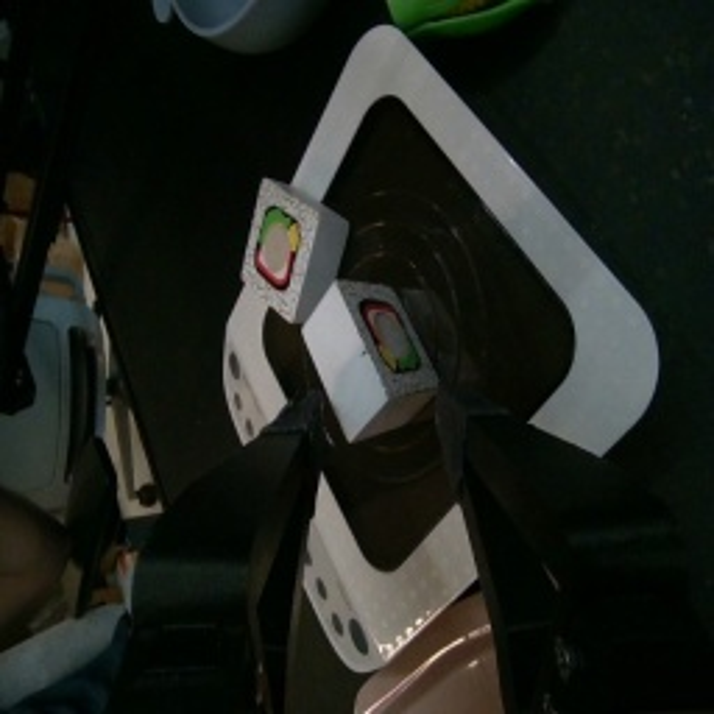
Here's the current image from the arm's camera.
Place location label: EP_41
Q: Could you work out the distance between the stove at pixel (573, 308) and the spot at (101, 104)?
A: 43.6 centimetres.
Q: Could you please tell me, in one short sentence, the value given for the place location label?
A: The place location label is EP_41.
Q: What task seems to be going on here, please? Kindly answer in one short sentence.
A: The gripper seems to be picking up or placing a small white block with a colourful printed design.
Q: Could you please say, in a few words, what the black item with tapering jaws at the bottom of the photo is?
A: A two-fingered gripper
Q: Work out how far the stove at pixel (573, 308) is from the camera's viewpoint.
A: 13.5 centimetres.
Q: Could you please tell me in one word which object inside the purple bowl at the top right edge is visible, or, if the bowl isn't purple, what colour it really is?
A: Green
